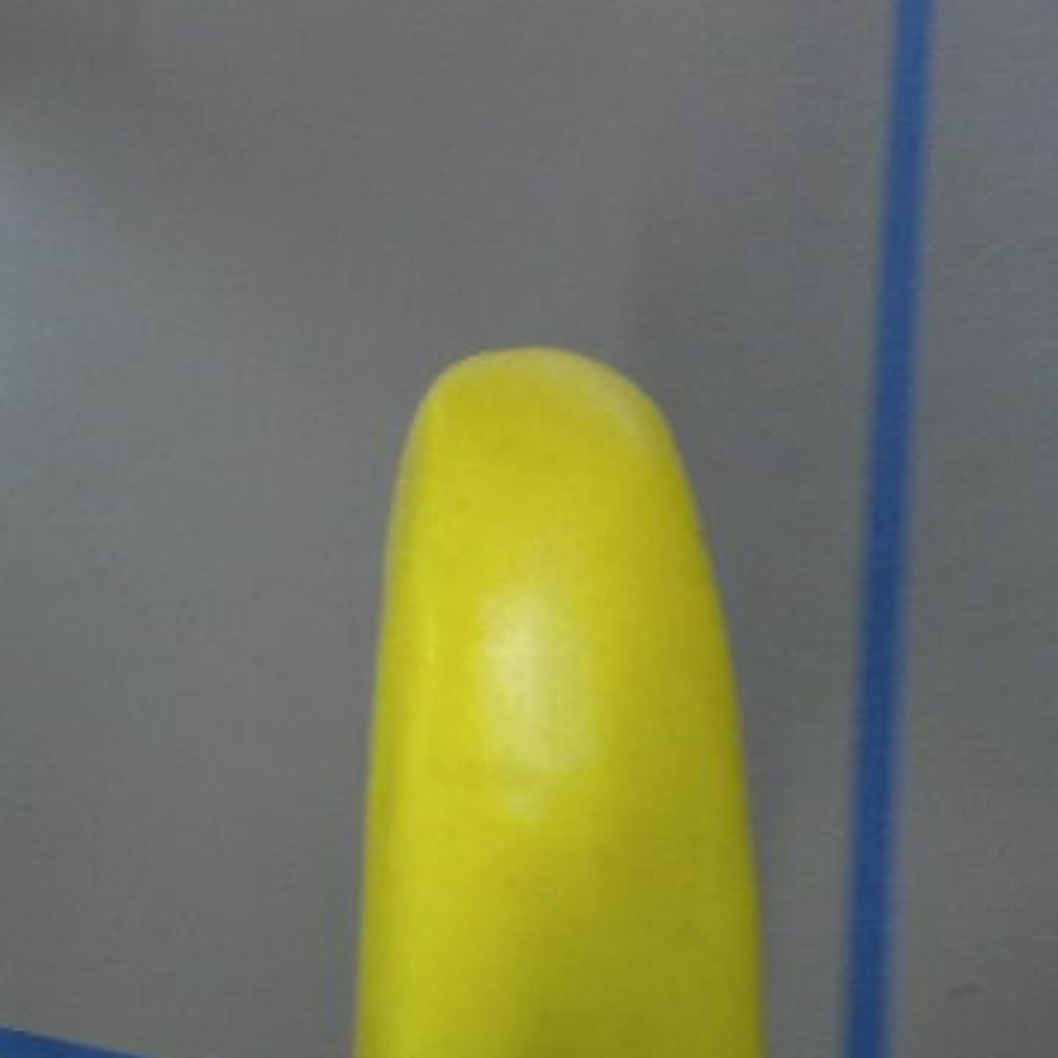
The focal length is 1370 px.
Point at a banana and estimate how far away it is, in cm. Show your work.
Location: (555, 1038)
Edge pixels: (368, 856), (749, 856)
Size in the image = 749 - 368 = 381 px
Real size ≈ 3.6 cm
Distance = focal length × real size / size in the image = 1370 × 3.6 / 381 = 12.9 cm
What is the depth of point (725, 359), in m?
0.360
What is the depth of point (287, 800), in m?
0.401
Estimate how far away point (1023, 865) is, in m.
0.304
